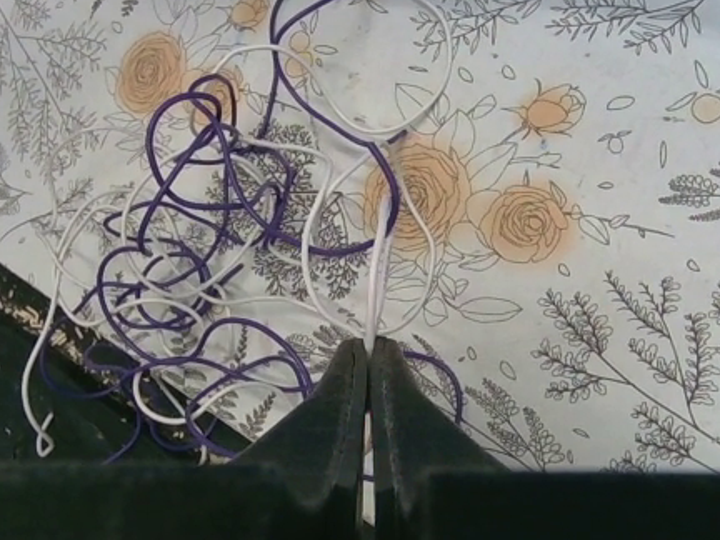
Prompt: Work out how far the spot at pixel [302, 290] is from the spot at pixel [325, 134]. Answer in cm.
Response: About 6.1 cm.

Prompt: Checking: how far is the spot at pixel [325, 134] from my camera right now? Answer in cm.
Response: Estimated at 25.4 cm.

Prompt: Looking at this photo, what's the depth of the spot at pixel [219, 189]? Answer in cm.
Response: Its depth is about 27.3 cm.

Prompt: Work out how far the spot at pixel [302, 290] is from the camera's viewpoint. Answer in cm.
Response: 24.8 cm.

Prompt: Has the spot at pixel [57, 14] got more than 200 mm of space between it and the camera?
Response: yes

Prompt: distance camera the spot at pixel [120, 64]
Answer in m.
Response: It's 0.309 m away.

